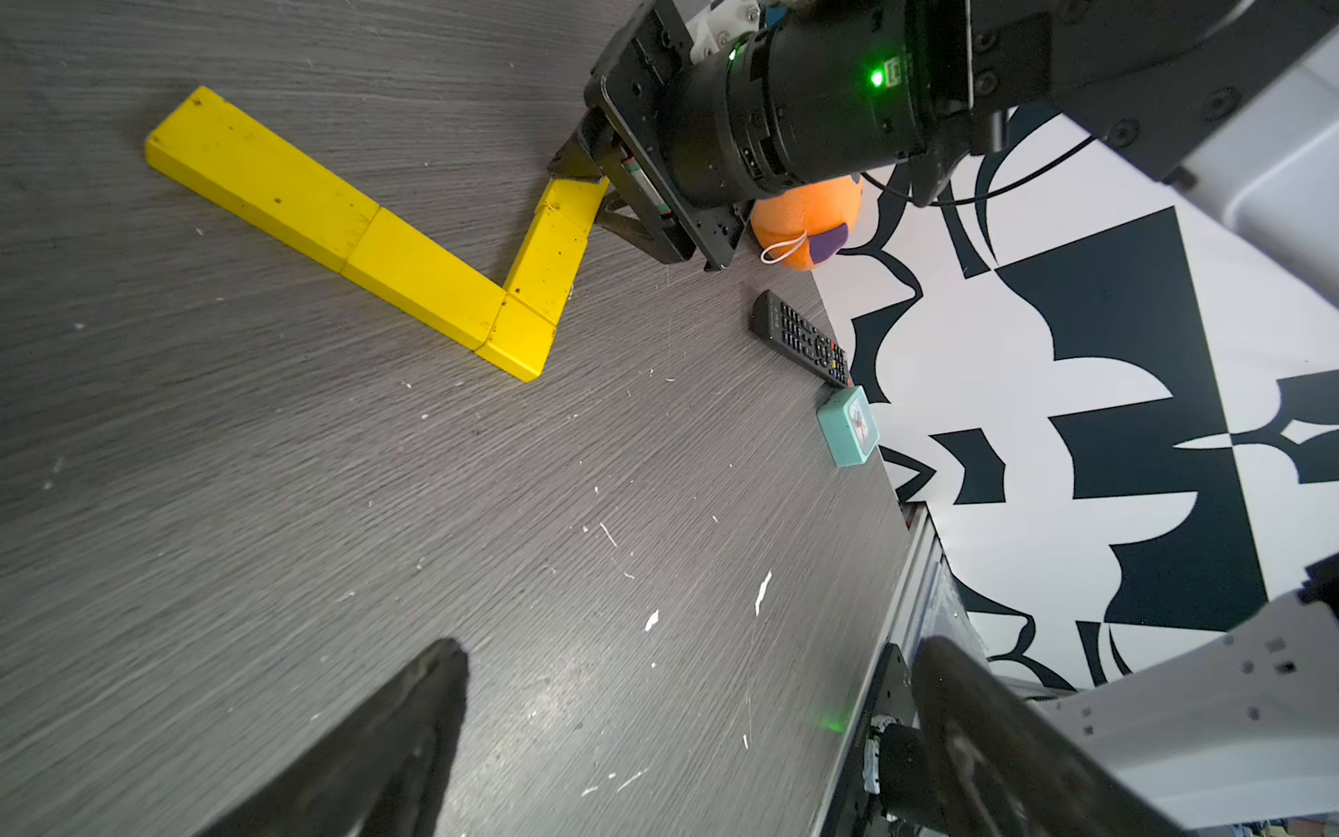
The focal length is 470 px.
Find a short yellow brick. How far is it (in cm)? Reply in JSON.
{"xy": [397, 266], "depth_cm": 20.1}
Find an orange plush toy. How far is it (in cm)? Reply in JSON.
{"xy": [806, 219], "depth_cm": 37.7}
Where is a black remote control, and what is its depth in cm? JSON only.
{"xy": [778, 323], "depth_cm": 41.5}
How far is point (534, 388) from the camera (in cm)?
25.4
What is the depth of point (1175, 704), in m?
0.23
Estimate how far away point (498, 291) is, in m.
0.23
